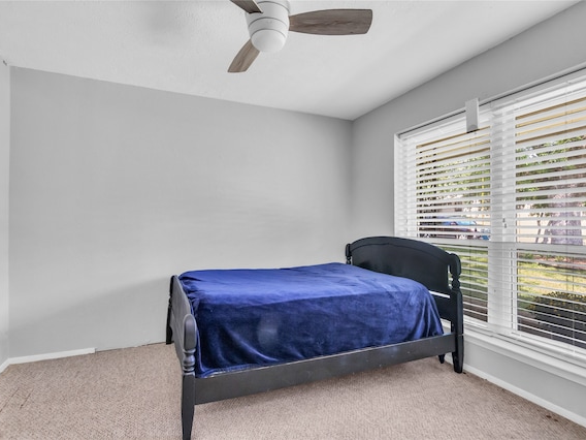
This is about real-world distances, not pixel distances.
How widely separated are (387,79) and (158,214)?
2467mm

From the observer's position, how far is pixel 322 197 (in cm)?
382

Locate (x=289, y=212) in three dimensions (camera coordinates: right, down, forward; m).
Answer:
(-0.05, -0.09, 3.61)

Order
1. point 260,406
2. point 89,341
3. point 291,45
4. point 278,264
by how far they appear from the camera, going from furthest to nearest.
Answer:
1. point 278,264
2. point 89,341
3. point 291,45
4. point 260,406

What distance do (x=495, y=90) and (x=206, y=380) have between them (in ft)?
8.98

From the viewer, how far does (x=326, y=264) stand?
327 cm

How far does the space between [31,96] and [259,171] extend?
6.89 feet

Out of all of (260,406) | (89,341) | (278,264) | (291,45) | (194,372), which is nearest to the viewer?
(194,372)

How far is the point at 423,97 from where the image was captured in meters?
2.96

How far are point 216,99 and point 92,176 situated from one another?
1409 millimetres

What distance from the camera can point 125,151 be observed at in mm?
2863

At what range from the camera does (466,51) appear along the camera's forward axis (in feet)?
7.89

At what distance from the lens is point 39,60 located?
241cm

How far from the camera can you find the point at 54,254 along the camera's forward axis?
2.60 meters

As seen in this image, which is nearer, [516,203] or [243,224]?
[516,203]

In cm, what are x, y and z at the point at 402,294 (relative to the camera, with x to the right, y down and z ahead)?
(78, 53, 226)

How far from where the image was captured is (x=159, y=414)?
181 centimetres

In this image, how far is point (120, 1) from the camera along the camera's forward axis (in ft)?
5.89

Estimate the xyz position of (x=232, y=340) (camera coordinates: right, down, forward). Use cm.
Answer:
(-34, 66, 172)

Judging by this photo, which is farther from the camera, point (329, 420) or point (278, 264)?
point (278, 264)

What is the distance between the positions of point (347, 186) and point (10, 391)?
3574mm

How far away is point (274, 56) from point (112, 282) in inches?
94.4
